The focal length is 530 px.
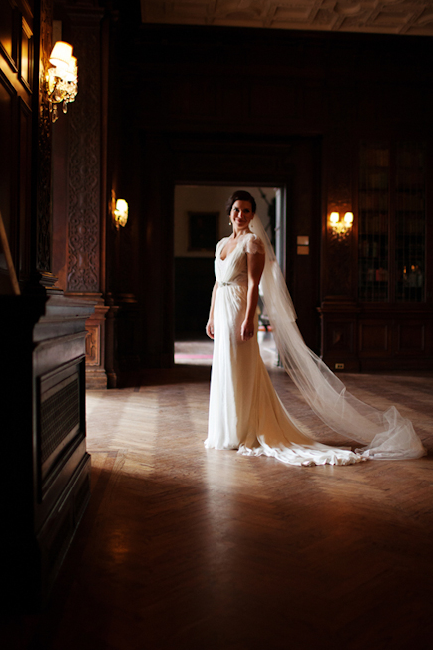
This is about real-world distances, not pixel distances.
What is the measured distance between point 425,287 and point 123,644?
8.27m

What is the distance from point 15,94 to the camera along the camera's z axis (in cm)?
289

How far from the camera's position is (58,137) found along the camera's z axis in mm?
6426

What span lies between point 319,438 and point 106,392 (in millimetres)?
2959

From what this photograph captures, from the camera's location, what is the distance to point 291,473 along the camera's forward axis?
2978 millimetres

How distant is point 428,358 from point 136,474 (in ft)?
22.9

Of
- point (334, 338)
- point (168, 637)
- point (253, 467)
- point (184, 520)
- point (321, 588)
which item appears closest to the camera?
point (168, 637)

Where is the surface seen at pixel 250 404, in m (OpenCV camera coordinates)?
(0.23, 0.54, 3.55)

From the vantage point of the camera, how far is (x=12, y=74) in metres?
2.82

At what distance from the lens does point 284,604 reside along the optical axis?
5.20 feet

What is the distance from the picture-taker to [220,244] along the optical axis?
3838 mm

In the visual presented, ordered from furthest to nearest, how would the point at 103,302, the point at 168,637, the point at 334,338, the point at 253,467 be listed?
the point at 334,338, the point at 103,302, the point at 253,467, the point at 168,637

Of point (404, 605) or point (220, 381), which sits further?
point (220, 381)

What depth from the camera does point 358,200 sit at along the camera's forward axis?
8.57 meters

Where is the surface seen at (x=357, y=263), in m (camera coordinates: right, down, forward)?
(2.30, -1.00, 8.53)

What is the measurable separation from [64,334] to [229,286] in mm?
1796

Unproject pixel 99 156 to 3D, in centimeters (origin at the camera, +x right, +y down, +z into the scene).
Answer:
(-141, -204, 639)

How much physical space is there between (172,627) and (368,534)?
0.99m

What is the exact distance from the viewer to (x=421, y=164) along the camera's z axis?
8704 millimetres

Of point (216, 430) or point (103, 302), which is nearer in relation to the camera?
point (216, 430)

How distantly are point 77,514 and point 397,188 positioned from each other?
7.97 m

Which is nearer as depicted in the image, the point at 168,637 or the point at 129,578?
the point at 168,637

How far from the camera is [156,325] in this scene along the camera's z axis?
27.7 feet
